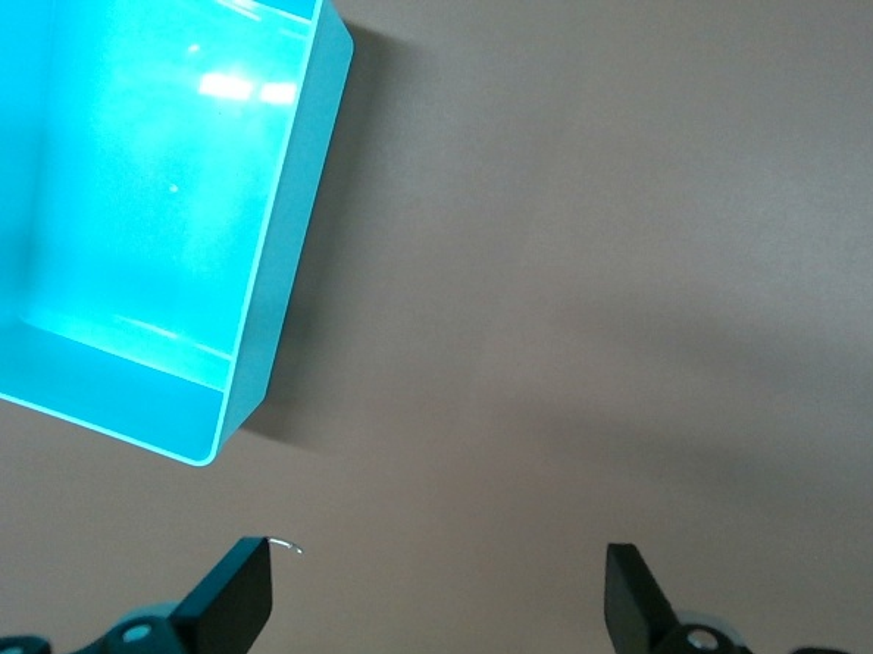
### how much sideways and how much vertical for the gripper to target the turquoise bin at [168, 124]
left: 22.7 centimetres; up: 21.9 centimetres

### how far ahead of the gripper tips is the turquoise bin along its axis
29.2 centimetres

